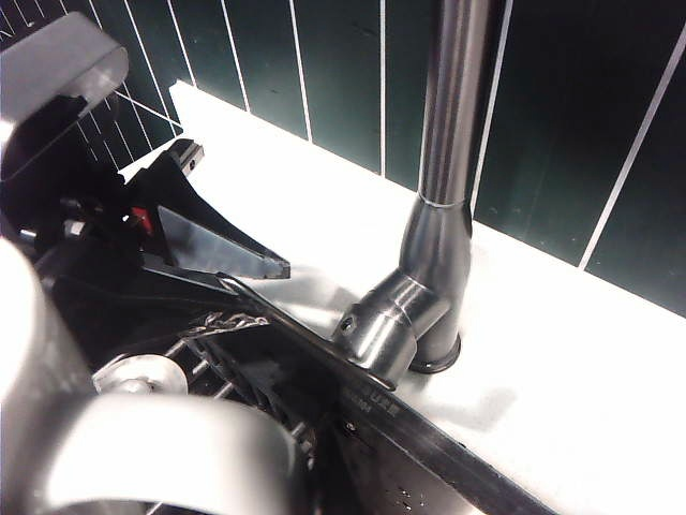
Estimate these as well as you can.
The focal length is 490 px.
Estimate the distance between the camera and pixel (488, 442). -> The depth is 0.299 meters.
How far is pixel (362, 394) from me, looking through this camera? -> It's roughly 0.317 meters from the lens.
What's the z-distance of pixel (666, 67) from the camera? -> Approximately 0.215 meters.
Can you tell how far pixel (629, 295) is from the camera? -> Around 0.299 meters.
how far pixel (666, 67) from pixel (580, 449) -> Around 0.213 meters.
hey which is further back, pixel (445, 114) or pixel (580, 449) -> Farther: pixel (580, 449)
